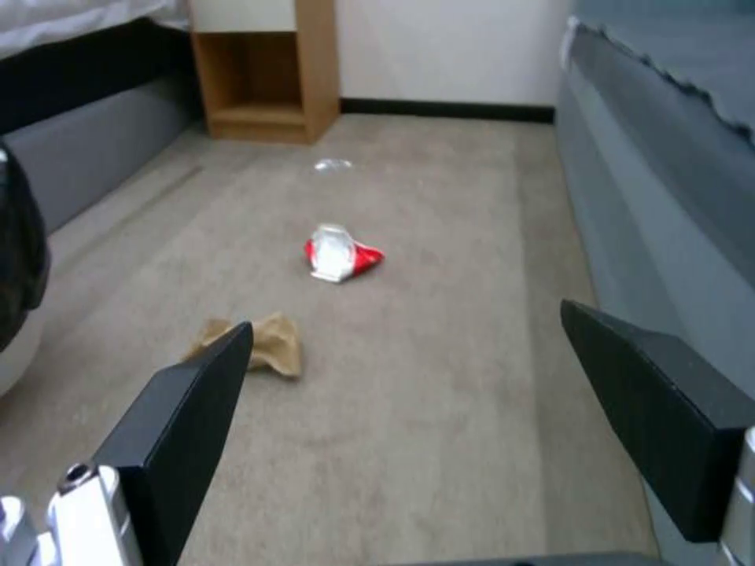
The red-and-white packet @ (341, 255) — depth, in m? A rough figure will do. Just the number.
0.77
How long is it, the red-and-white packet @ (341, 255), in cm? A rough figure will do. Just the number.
12
